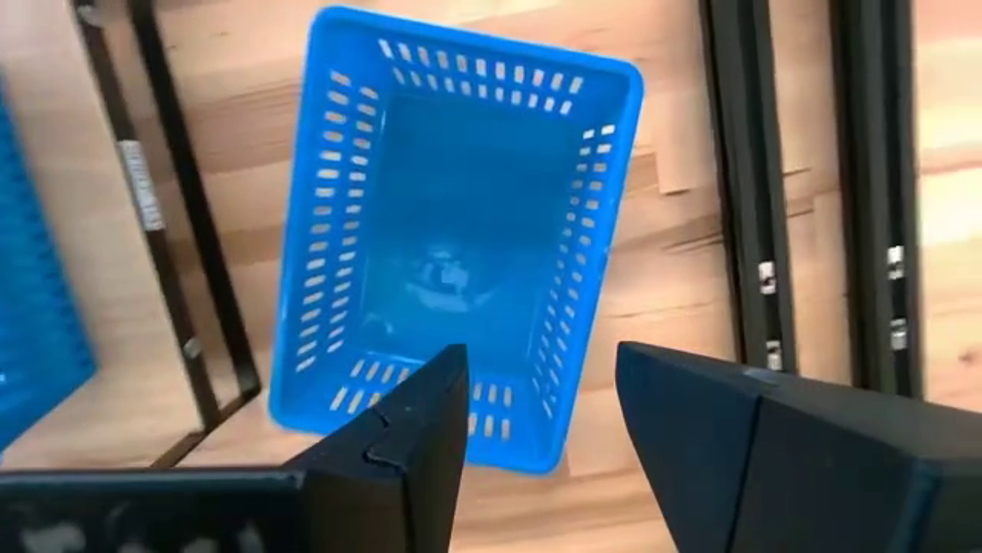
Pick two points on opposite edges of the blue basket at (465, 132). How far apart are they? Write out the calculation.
True size ≈ 11.6 cm
Edges: (289, 212), (602, 272)
Size in the image = sqrt((602 - 289)^2 + (272 - 212)^2) = 319 px
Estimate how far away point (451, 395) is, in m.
0.080
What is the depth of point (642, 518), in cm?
26.4
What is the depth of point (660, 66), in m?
0.232
